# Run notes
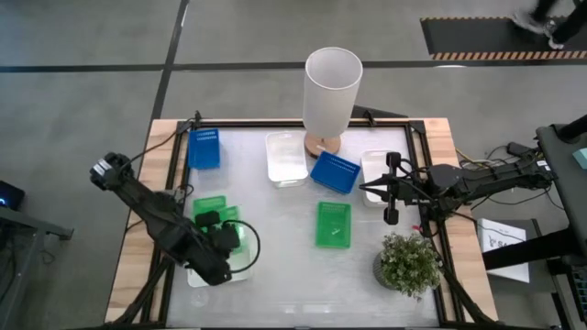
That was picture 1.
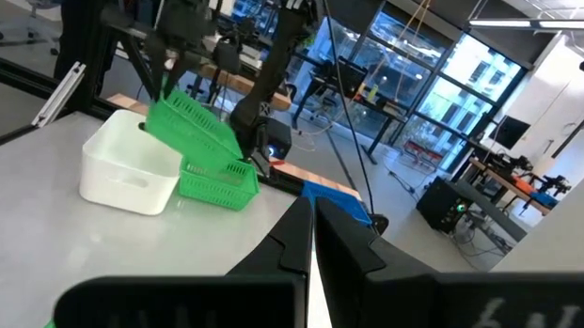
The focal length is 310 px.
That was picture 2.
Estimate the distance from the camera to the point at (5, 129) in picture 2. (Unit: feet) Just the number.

1.7

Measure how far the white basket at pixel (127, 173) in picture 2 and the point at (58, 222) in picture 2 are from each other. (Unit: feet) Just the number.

0.3

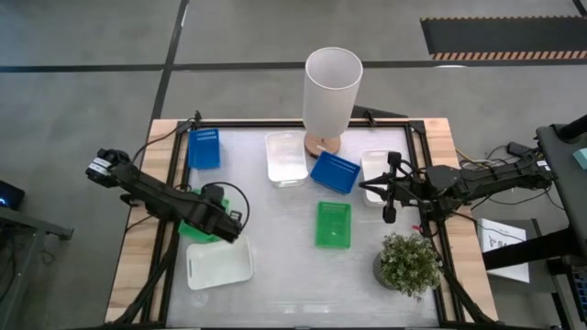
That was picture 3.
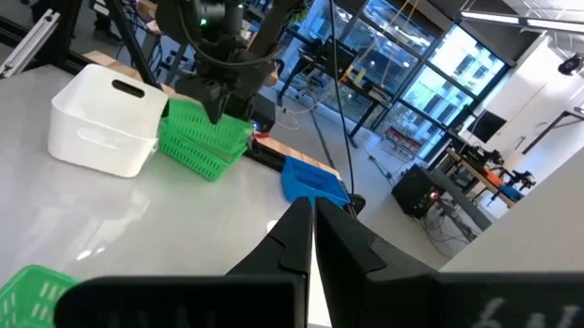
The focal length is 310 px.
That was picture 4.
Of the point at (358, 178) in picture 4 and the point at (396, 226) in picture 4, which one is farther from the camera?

point at (358, 178) in picture 4

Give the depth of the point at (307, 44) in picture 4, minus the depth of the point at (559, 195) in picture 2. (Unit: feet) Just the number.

2.9

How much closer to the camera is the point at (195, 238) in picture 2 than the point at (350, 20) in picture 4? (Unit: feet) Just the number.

11.8

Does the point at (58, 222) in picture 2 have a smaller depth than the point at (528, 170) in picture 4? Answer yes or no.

Yes

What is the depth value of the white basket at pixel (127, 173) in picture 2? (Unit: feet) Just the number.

1.4

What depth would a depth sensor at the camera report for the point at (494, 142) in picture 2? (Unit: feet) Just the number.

12.2

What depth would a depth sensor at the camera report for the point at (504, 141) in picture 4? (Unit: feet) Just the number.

12.8

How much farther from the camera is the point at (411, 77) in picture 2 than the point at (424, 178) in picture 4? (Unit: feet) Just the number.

2.7

